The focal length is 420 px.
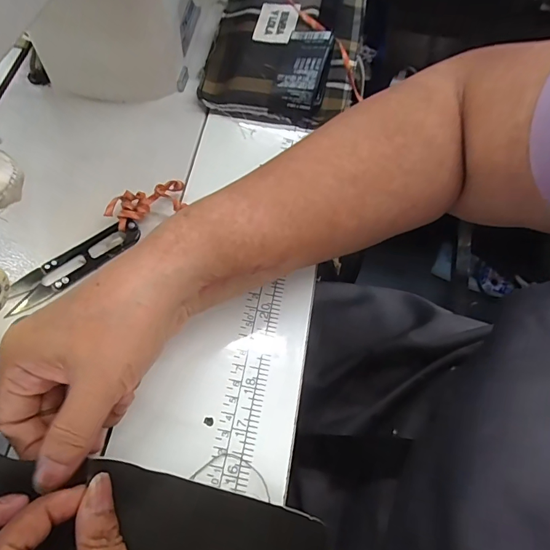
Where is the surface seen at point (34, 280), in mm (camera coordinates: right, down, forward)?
(-163, 4, 277)

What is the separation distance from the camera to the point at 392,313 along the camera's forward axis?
481mm

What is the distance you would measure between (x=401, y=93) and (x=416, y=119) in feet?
0.06

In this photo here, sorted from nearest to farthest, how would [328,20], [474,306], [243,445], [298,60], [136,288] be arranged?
[136,288], [243,445], [298,60], [328,20], [474,306]

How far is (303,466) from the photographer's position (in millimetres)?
434

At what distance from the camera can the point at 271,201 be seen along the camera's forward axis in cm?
22.4

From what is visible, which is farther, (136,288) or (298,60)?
(298,60)

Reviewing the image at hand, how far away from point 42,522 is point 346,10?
46.8 cm

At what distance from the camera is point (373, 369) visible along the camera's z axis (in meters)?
0.43

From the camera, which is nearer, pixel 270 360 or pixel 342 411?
pixel 270 360

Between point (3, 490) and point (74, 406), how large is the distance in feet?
0.18

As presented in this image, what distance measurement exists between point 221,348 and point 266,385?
3.6 centimetres

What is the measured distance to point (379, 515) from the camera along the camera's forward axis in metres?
0.35

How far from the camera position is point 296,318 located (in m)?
0.28

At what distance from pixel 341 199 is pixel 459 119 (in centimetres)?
8.4

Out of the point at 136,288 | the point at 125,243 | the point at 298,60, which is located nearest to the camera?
the point at 136,288

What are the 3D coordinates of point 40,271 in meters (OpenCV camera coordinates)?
(-0.160, -0.002, 0.279)

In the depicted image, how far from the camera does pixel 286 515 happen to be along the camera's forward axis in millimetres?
229

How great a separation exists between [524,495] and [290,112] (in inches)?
11.51

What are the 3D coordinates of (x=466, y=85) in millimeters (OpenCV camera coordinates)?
(111, -110, 257)

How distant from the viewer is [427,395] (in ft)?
1.26

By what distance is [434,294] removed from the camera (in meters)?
1.16

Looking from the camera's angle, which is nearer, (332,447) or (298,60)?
(298,60)
